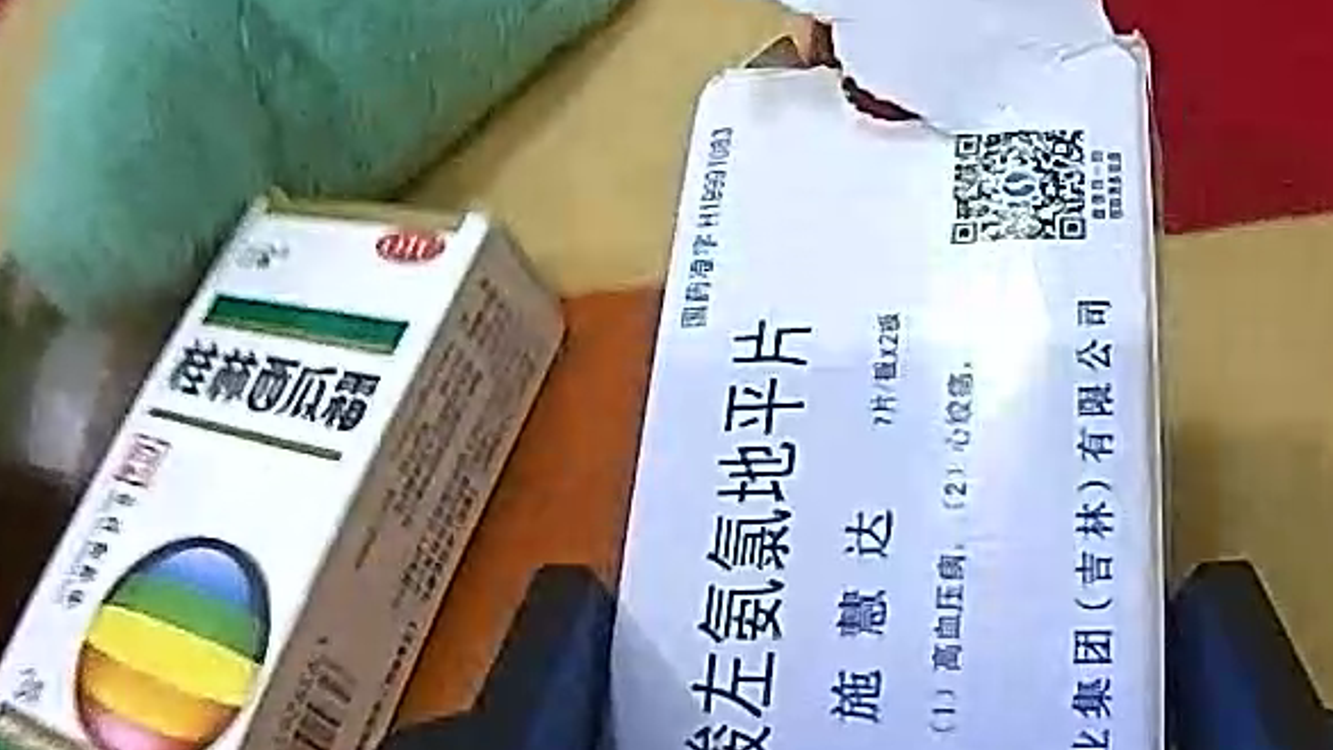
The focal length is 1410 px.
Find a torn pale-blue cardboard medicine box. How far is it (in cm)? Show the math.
Location: (910, 589)
Edge pixels: (618, 589), (1164, 654)
Apparent span = sqrt((1164 - 618)**2 + (654 - 589)**2) = 550 px
True span ~ 4.4 cm
Distance from the camera = focal length * true span / apparent span = 1410 * 4.4 / 550 = 11.3 cm
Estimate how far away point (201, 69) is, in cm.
19.8
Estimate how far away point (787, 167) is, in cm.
13.2
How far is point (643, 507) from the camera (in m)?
0.12
